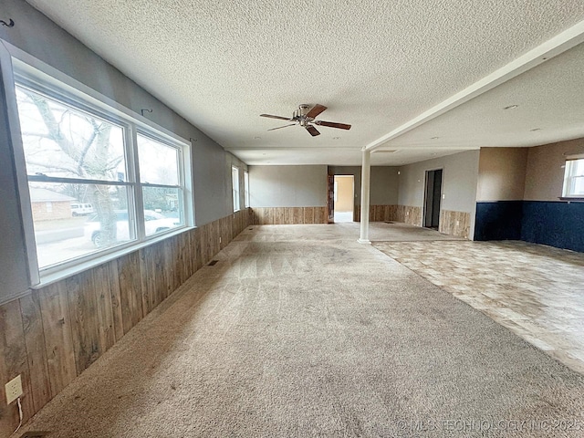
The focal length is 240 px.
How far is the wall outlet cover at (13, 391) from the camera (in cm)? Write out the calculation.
Endpoints: (19, 374), (8, 404)
Real span ≈ 17.7 cm
Span in the image = sqrt((19 - 8)^2 + (404 - 374)^2) = 32 px
Depth = focal length * real span / span in the image = 240 * 17.7 / 32 = 132.8 cm
